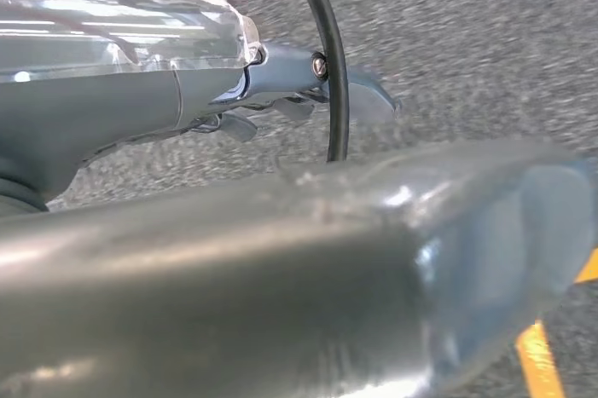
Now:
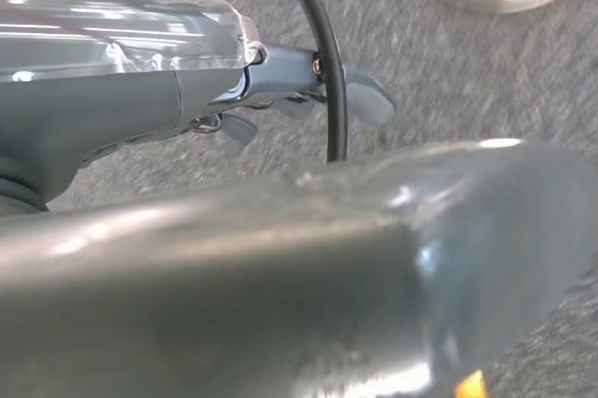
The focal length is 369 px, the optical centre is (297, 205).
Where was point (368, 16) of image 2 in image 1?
out of view
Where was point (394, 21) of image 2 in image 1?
out of view
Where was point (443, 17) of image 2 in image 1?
out of view
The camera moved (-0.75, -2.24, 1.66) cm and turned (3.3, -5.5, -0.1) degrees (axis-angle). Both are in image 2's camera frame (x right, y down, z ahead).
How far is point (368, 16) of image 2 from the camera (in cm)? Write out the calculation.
Same point in image 1: out of view, so can't triangulate
Depth ≈ 72.8 cm
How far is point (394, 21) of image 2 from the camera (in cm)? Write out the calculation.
Same point in image 1: out of view, so can't triangulate
Depth ≈ 70.9 cm
